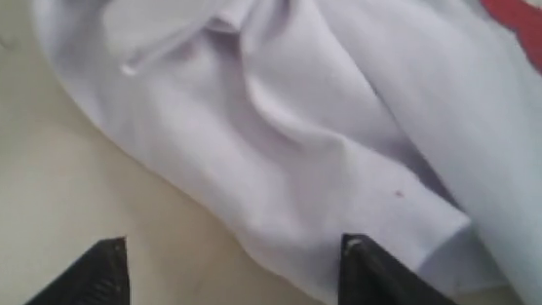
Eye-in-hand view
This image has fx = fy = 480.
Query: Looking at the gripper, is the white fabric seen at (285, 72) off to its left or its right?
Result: right
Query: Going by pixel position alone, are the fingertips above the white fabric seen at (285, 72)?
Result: no
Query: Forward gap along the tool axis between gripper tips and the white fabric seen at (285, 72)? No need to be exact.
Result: around 4 cm
